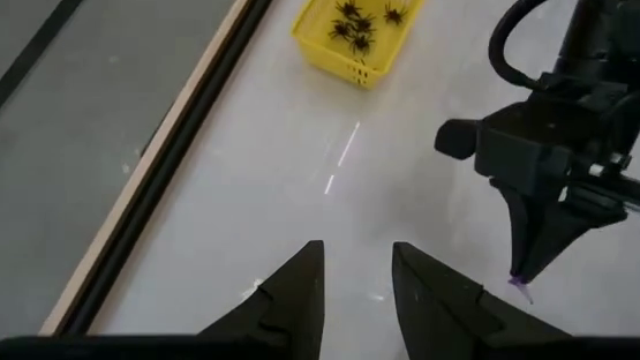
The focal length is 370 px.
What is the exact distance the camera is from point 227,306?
0.38 metres

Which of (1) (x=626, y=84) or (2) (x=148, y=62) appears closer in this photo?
(1) (x=626, y=84)

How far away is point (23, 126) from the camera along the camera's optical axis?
1353mm

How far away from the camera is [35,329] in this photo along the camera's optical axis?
45.39 inches

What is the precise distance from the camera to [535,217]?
255mm

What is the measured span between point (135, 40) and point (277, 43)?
123.0 centimetres

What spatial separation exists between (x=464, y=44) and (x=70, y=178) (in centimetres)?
133.6

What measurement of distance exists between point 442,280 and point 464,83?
420mm

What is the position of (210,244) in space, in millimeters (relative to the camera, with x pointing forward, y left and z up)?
(395, 116, -68)

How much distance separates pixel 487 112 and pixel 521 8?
213 millimetres

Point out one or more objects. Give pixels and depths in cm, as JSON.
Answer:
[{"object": "yellow basket", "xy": [361, 28], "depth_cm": 46.2}]

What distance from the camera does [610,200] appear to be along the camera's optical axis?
222 millimetres

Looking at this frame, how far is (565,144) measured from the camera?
0.605ft

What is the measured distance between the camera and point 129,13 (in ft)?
4.86

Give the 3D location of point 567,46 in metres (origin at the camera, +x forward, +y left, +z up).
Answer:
(0.228, -0.153, 0.082)

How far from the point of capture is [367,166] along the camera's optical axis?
0.42m

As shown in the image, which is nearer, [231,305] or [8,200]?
[231,305]

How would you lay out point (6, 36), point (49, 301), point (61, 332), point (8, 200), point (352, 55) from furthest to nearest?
point (6, 36)
point (8, 200)
point (49, 301)
point (352, 55)
point (61, 332)
